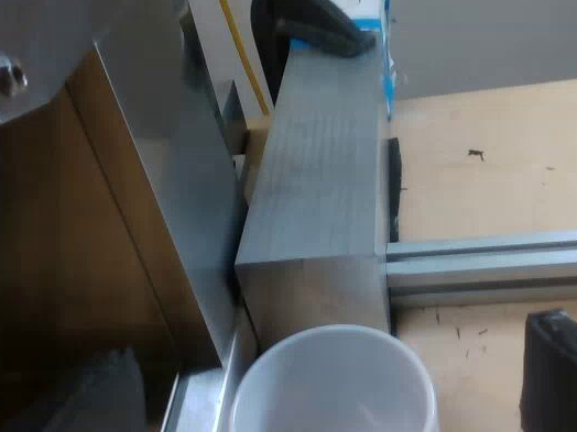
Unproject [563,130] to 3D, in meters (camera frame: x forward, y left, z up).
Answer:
(0.545, -0.224, 0.070)

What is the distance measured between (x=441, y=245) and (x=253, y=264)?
126mm

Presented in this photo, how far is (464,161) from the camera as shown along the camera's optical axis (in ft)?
1.765

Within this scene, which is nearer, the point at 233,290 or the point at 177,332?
the point at 177,332

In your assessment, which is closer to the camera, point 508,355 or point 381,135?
point 508,355

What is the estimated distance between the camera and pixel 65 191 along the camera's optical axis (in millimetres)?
289

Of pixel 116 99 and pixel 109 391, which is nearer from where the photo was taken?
pixel 109 391

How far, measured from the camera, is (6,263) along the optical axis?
0.316 metres

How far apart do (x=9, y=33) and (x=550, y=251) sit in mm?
323

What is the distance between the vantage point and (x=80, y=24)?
0.229 meters

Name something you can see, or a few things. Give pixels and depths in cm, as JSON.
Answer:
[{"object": "grey block", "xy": [319, 151], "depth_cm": 43.7}, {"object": "aluminium rail", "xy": [523, 261], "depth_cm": 39.3}, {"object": "mug", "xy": [281, 392], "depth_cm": 29.6}]

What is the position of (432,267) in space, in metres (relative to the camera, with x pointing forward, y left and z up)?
(0.405, -0.087, -0.031)

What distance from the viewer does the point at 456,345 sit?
0.395m

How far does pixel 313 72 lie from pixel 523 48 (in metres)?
0.651

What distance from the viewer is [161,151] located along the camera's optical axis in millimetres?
300

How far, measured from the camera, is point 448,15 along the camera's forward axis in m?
1.029

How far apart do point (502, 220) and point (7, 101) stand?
36.6cm

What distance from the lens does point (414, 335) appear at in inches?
15.99
